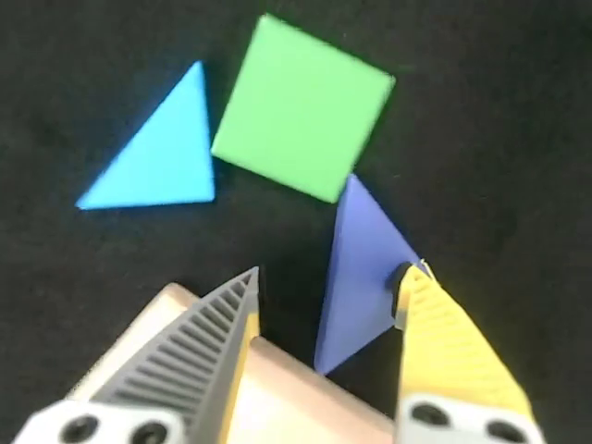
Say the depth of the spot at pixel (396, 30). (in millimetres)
110 mm
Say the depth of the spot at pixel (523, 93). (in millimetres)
118 mm
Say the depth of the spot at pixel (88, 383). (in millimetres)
130 mm
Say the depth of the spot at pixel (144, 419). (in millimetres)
70 mm
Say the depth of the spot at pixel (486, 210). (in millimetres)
127 mm
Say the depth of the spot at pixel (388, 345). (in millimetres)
146 mm
